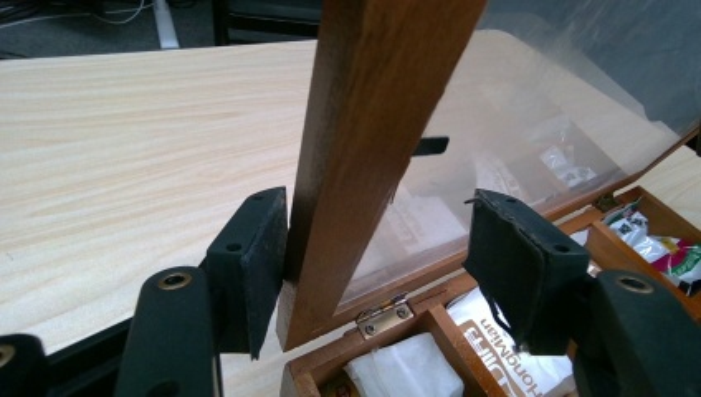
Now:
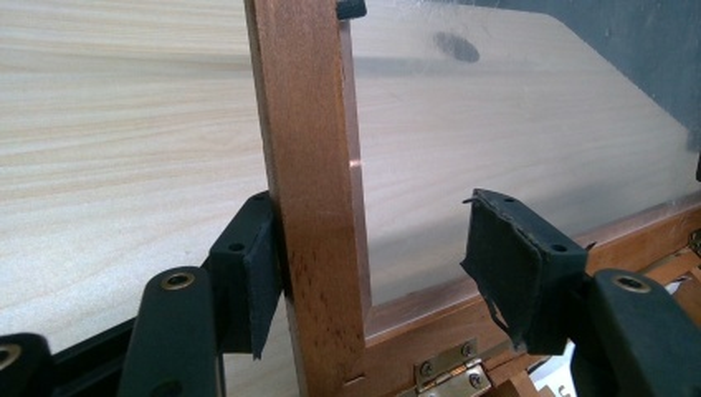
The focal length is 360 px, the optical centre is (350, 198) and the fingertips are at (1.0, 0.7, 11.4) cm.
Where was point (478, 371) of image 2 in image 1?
[404, 306]
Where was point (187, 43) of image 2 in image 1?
[183, 103]
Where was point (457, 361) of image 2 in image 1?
[388, 301]
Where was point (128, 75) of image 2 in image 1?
[137, 134]
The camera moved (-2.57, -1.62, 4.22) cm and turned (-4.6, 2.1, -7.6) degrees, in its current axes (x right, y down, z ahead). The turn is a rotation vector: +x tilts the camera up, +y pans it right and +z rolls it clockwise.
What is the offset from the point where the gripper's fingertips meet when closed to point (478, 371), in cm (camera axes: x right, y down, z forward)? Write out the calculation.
Match in image 1: (404, 306)
Lens distortion: small
With the camera's turn undone = (404, 306) rotated by (4.6, -2.1, 7.6) degrees = (377, 280)
Parallax in x = 377 - 478 = -101 px
Pixels from centre = 377 - 350 = 27 px
Depth = (focal length × move right - pixels from centre × move ahead) / parallax = (360 × (-2.57) - 27 × 4.22) / (-101) = (-925.2 - 113.94) / (-101) = -1039.14 / (-101) = 10.3 cm
Right of the camera = (x - centre x) × depth / focal length = (478 - 350) × 10.3 / 360 = 3.7 cm
Down from the camera = (y - centre y) × depth / focal length = (371 - 198) × 10.3 / 360 = 4.9 cm
From the fingertips = (right, down, depth) - fingertips = (3.7, 4.9, 10.3) - (1.0, 0.7, 11.4) = (2.7, 4.2, -1.1) cm
Would closing now pinch that exact spot? no
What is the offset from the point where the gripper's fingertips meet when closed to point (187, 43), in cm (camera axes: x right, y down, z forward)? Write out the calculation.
Match in image 1: (183, 103)
Lens distortion: small
With the camera's turn undone = (183, 103) rotated by (4.6, -2.1, 7.6) degrees = (179, 46)
Parallax in x = 179 - 187 = -8 px, too small to triangulate
Depth by eye ≈ 23.5 cm
Right of the camera = (x - centre x) × depth / focal length = (187 - 350) × 23.5 / 360 = -10.6 cm
Down from the camera = (y - centre y) × depth / focal length = (43 - 198) × 23.5 / 360 = -10.1 cm
From the fingertips = (right, down, depth) - fingertips = (-10.6, -10.1, 23.5) - (1.0, 0.7, 11.4) = (-11.6, -10.8, 12.1) cm
Would closing now pinch that exact spot? no
